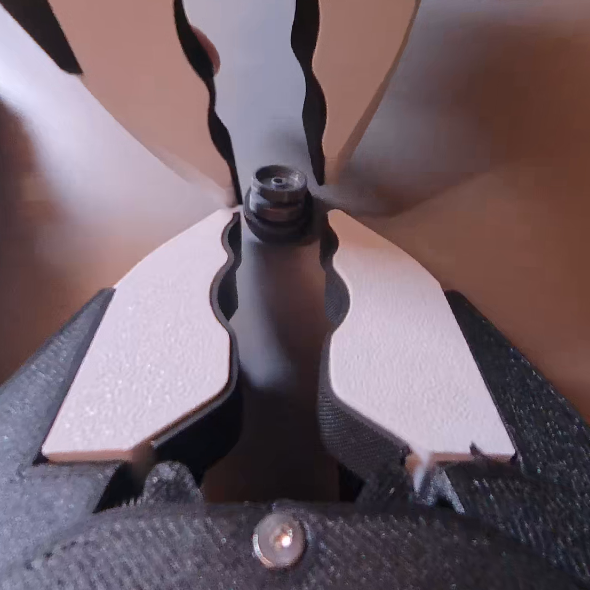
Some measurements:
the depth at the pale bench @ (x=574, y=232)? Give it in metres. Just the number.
0.145
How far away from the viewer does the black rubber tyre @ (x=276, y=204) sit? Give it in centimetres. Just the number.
12.9
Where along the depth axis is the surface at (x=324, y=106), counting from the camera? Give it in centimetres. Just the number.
9.9
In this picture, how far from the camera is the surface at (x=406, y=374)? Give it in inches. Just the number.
3.1
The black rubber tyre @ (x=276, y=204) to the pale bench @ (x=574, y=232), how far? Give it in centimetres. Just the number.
10.1
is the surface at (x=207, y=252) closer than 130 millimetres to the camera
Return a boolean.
True
